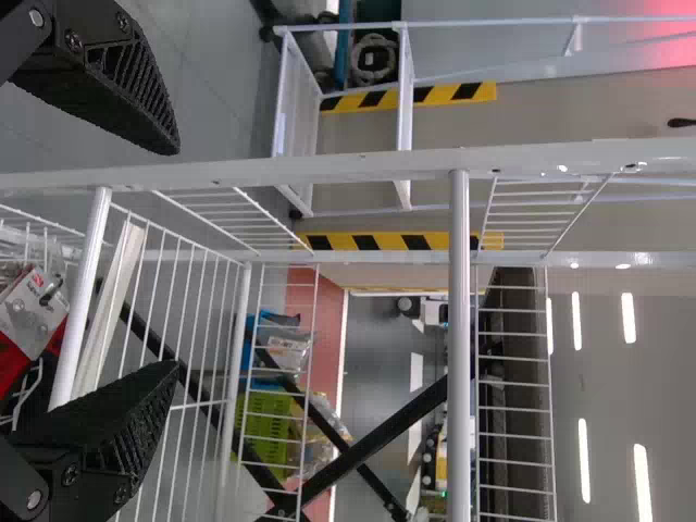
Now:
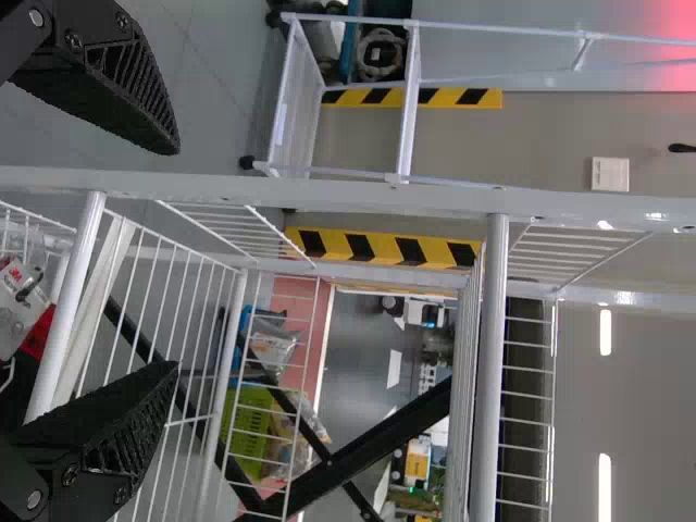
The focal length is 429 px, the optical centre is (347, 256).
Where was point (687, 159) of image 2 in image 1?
[687, 132]
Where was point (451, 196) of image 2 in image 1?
[415, 158]
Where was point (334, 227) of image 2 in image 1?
[341, 231]
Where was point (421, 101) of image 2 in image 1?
[416, 100]
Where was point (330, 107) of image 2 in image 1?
[328, 114]
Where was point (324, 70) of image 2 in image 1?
[320, 78]
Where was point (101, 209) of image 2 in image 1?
[108, 203]
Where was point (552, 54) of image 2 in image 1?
[543, 43]
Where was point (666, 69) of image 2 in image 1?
[658, 46]
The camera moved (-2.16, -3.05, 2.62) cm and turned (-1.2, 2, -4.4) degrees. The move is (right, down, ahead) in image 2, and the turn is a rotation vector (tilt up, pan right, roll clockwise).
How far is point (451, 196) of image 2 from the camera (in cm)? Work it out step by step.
Same point in image 1: (415, 158)
Lens distortion: small
Corrected for the turn = (415, 158) rotated by (1.2, -2, 4.4) degrees = (408, 154)
Shift in x = 408 - 451 = -43 px
Pixels from centre = 408 - 347 = 61 px
Depth = (focal length * move right - pixels from centre * move ahead) / shift = (429 * (-2.16) - 61 * 2.62) / (-43) = (-926.64 - 159.82) / (-43) = -1086.46 / (-43) = 25.3 cm
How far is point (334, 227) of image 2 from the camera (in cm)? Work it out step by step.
Same point in image 1: (341, 231)
Lens distortion: small
Corrected for the turn = (341, 231) rotated by (1.2, -2, 4.4) degrees = (328, 221)
Shift in x = 328 - 334 = -6 px, too small to triangulate
Estimated depth ≈ 159.9 cm
